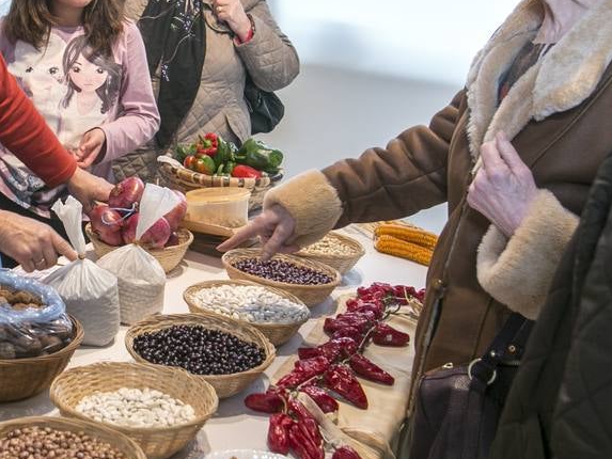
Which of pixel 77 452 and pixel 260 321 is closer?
pixel 77 452

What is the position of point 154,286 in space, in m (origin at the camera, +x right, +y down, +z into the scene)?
(-0.32, 0.12, 1.97)

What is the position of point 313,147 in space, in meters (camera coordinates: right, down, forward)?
(0.02, -0.46, 5.33)

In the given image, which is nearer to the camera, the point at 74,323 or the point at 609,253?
the point at 609,253

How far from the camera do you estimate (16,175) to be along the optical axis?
8.86ft

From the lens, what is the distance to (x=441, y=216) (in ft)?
17.5

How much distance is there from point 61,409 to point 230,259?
3.17ft

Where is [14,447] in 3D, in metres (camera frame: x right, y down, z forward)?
(-0.41, 0.31, 1.29)

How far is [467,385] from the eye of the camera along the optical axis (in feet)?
5.23

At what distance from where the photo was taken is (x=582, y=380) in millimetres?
929

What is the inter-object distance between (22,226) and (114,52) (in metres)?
1.34

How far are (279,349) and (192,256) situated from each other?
583mm

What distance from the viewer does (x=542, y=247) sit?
1531 millimetres

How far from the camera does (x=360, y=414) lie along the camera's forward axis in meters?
1.81

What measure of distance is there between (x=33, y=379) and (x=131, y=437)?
0.74 feet

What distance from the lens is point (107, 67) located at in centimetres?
297

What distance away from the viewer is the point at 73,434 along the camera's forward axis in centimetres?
136

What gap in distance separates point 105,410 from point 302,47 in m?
4.00

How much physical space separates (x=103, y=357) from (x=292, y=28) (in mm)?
3760

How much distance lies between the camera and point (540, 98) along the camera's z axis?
62.9 inches

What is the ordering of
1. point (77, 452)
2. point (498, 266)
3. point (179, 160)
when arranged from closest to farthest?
point (77, 452)
point (498, 266)
point (179, 160)

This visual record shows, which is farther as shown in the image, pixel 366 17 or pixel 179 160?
pixel 366 17

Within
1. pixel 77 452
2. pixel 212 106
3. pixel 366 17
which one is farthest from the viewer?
pixel 366 17
